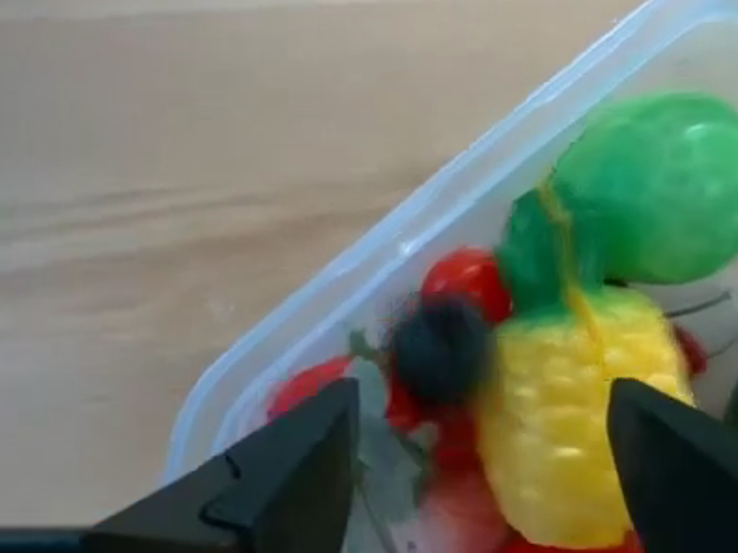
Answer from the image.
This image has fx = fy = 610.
Question: In a list sorted by decreasing x-coordinate, would an object exactly at the image centre come before or after the yellow fruit @ (x=574, y=411)?
Answer: after

Question: If a tracker's offset is estimated x minus true x (rightward positive), and it put the estimate on the small dark berry @ (x=438, y=344) when the truth was the yellow fruit @ (x=574, y=411), is the offset positive or negative?
Answer: negative

